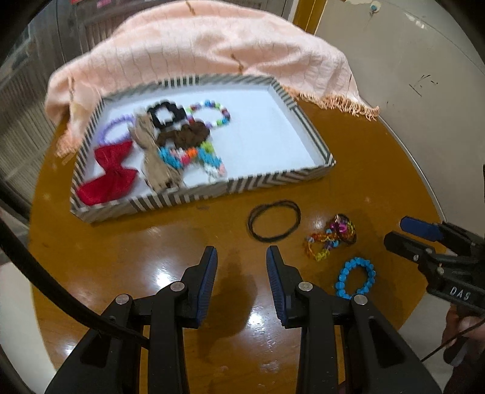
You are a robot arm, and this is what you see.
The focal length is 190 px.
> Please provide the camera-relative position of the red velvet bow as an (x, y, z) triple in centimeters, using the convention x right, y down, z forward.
(-14.5, -2.2, 17.5)
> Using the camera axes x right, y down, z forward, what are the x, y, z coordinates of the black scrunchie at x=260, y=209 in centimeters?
(2.0, 0.7, 21.2)
